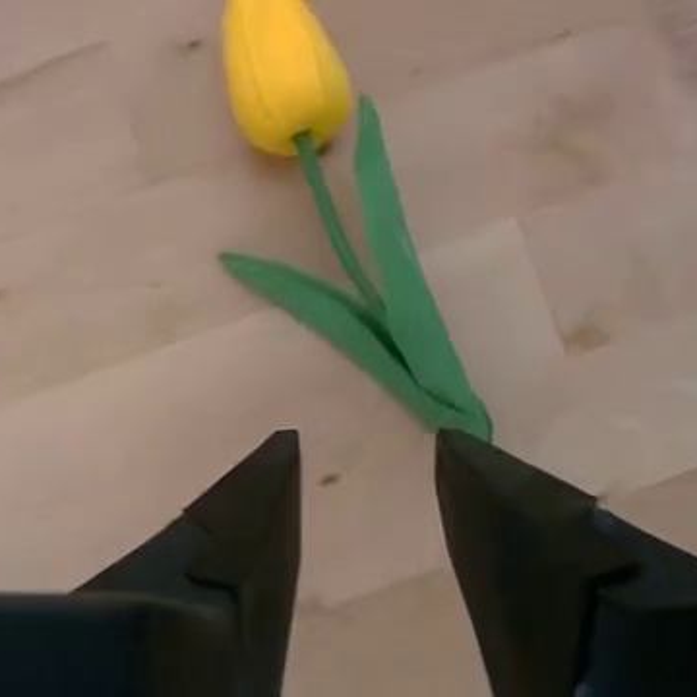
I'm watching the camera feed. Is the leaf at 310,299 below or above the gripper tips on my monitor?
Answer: The leaf at 310,299 appears above the gripper tips in the photo.
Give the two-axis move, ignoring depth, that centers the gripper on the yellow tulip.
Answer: 1.5 cm to the left and 6.6 cm up should do it.
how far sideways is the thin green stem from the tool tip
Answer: Just about 0.4 cm to the left.
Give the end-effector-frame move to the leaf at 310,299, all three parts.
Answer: 0.9 cm to the left, 0.5 cm up and 9.1 cm forward to get there.
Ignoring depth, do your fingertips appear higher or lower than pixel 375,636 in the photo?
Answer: In the photo, the fingertips appear higher than pixel 375,636.
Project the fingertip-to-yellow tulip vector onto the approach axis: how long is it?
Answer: Estimated 9.2 cm.
